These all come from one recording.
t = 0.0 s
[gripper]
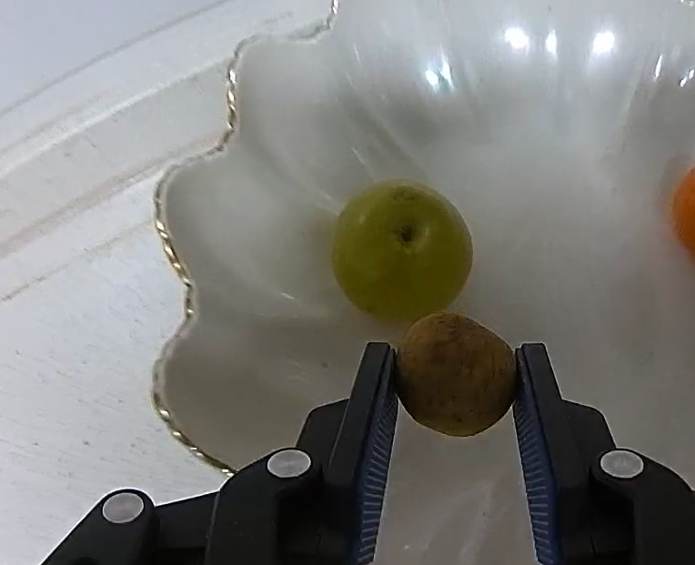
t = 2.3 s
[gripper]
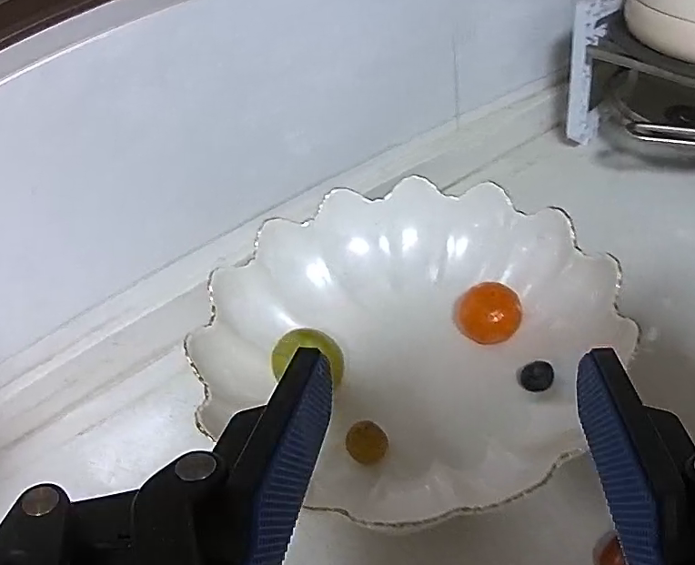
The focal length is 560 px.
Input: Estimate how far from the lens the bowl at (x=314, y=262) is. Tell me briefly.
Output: Estimated at 17.4 inches.
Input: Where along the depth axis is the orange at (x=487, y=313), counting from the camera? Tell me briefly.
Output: Roughly 14.7 inches from the viewpoint.
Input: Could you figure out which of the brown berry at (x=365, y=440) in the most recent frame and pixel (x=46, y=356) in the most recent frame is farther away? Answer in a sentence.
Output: Pixel (x=46, y=356) in the most recent frame lies farther out.
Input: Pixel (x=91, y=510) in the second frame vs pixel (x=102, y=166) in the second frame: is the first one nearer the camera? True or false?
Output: True.
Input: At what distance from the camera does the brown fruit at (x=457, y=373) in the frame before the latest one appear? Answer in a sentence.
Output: It's about 4.3 inches away.
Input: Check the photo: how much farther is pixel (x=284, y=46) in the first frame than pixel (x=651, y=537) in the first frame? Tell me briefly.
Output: by 5.4 inches
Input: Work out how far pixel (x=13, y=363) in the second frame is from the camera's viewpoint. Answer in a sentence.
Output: I'd say 15.1 inches.
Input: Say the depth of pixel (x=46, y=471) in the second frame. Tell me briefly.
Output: About 14.8 inches.
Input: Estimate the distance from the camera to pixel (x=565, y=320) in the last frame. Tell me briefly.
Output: Around 14.4 inches.
